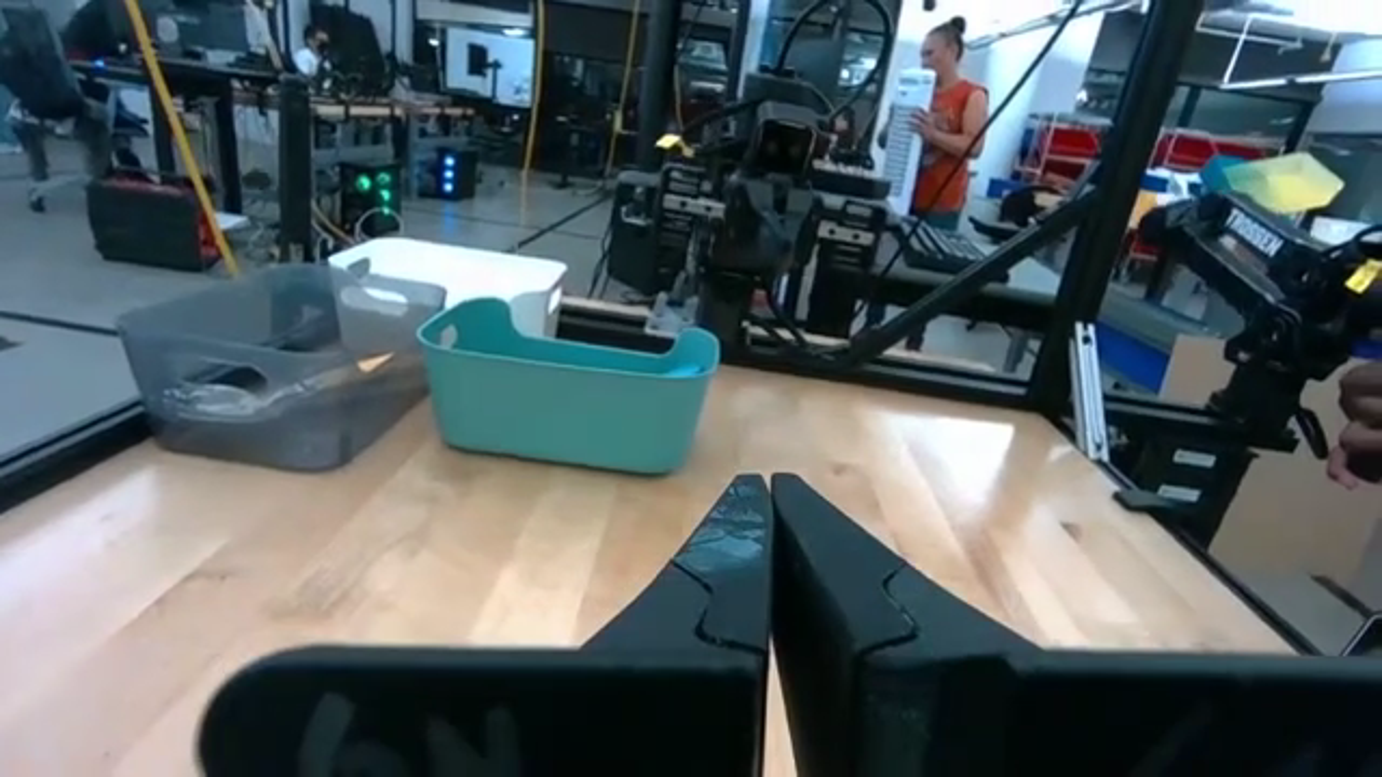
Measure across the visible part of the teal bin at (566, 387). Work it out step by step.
Real span ≈ 19.0 cm
Edge pixels: (425, 366), (703, 406)
Span in pixels = √((703 - 425)² + (406 - 366)²) = 281 px
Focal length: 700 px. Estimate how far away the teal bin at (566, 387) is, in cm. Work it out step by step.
Depth = focal length × real span / span in pixels = 700 × 19.0 / 281 = 47.3 cm
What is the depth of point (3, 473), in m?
0.369
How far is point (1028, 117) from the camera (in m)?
3.298
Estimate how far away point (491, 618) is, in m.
0.332
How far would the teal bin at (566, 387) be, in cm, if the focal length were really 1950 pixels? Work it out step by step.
Depth = focal length × real span / span in pixels = 1950 × 19.0 / 281 = 131.9 cm
